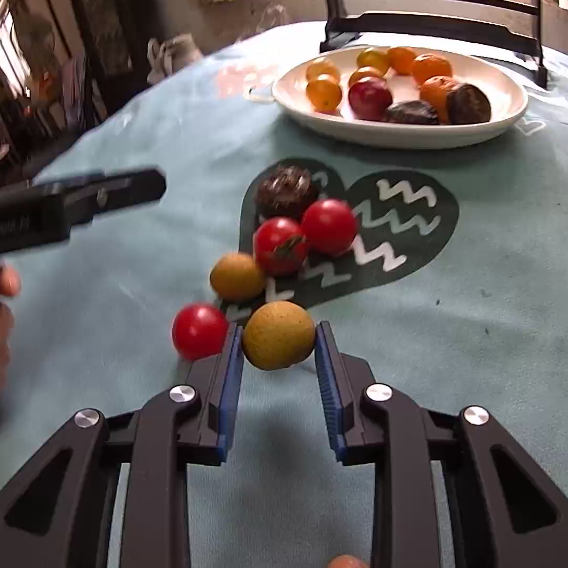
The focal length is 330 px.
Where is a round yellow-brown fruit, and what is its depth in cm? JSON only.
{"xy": [278, 334], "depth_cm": 11.0}
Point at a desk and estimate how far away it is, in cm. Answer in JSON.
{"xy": [522, 328], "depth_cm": 12.1}
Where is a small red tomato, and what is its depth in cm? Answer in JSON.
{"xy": [199, 330], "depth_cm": 14.0}
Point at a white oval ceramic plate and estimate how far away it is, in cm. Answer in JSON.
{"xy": [397, 130], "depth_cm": 19.3}
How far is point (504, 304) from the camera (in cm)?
13.2
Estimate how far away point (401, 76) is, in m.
0.328
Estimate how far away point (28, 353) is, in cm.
17.3
